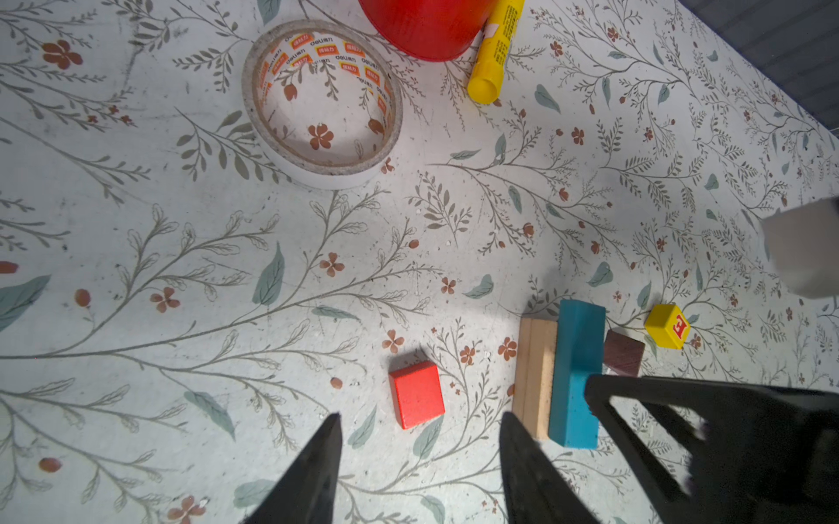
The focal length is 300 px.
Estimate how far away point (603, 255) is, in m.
0.278
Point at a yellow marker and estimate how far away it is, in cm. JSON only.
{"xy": [492, 55], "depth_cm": 22.3}
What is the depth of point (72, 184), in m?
0.148
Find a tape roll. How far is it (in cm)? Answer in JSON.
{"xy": [322, 103], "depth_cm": 19.7}
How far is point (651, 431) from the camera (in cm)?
27.9
